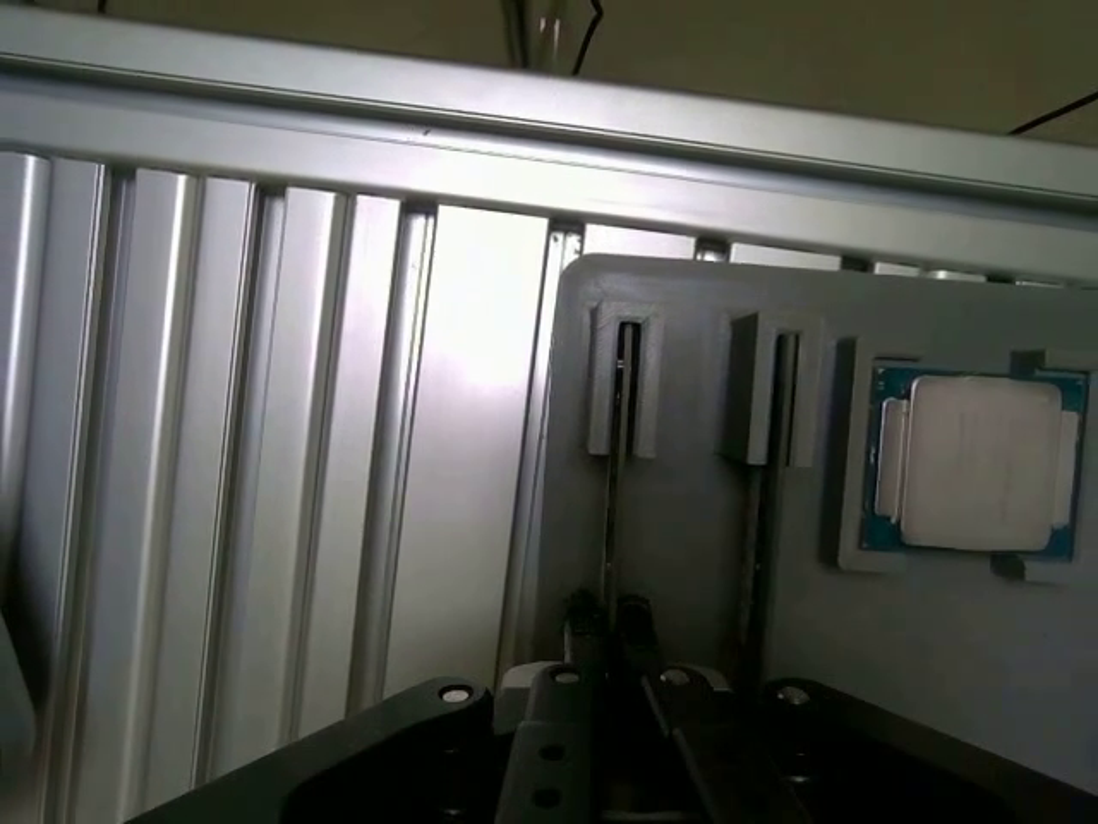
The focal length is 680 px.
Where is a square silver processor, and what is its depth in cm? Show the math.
Location: (978, 454)
Endpoints: (880, 456), (1074, 470)
Apparent size = √((1074 − 880)² + (470 − 456)²) = 195 px
Actual size ≈ 4.9 cm
Depth = focal length × actual size / apparent size = 680 × 4.9 / 195 = 17.1 cm
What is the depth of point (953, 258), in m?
0.181
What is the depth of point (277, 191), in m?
0.181
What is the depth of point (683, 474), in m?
0.179
